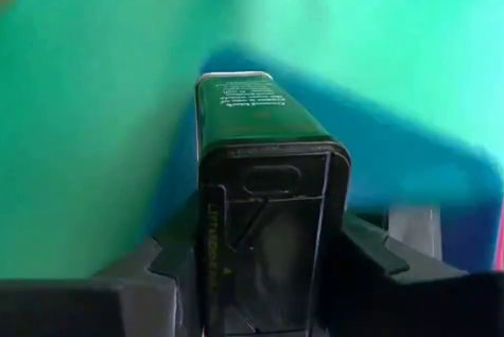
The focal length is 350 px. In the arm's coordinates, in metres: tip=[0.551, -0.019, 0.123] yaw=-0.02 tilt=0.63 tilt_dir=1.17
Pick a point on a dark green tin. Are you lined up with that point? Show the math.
Dark green tin: at (264, 183)
Spot straight below the gripper: (256, 206)
Gap right in the image ≈ -0.012 m (measured in the arm's xy plane; from this camera angle, the point appears right of the landing spot)
Gap up in the image ≈ 0.002 m
Image right, in the arm's axes = (cos(yaw), sin(yaw)) = (cos(-0.02), sin(-0.02)) = (1.000, -0.020)
Image up, in the arm's axes = (-sin(yaw), cos(yaw)) = (0.020, 1.000)
Move = gap right × image right + gap up × image up = -0.012 × (1.000, -0.020) + 0.002 × (0.020, 1.000) = (-0.012, 0.002) m
Goal = tip + move = (0.551, -0.019) + (-0.012, 0.002) = (0.539, -0.017) m
Length of the move = √((-0.012)² + 0.002²) = 0.012 m
Lined up (within 0.02 m)? 0.012 < 0.02, so yes
